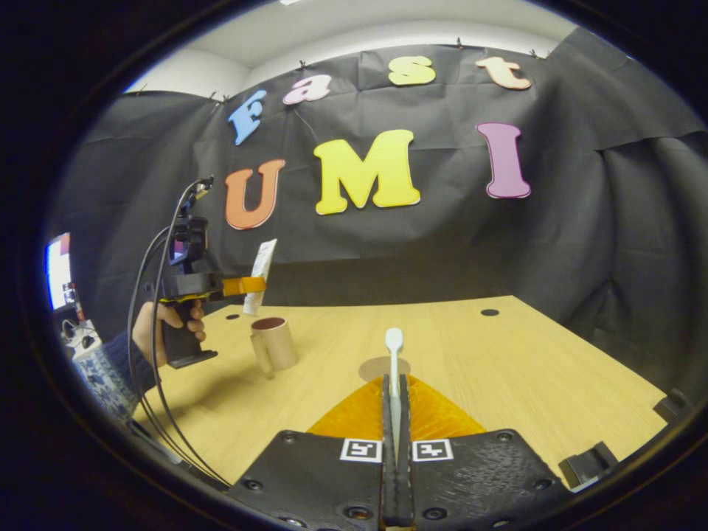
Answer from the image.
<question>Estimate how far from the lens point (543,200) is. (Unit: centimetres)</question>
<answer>It's roughly 55.0 cm from the lens.</answer>
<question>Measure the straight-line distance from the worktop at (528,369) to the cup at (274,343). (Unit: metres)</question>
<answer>About 0.444 m, straight-line.</answer>
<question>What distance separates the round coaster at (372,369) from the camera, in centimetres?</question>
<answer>About 38.7 cm from the camera.</answer>
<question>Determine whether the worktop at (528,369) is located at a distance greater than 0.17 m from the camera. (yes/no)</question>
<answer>Yes.</answer>
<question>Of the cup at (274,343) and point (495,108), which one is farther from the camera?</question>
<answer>It would be point (495,108).</answer>
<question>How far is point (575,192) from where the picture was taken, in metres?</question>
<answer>Close to 0.484 m.</answer>
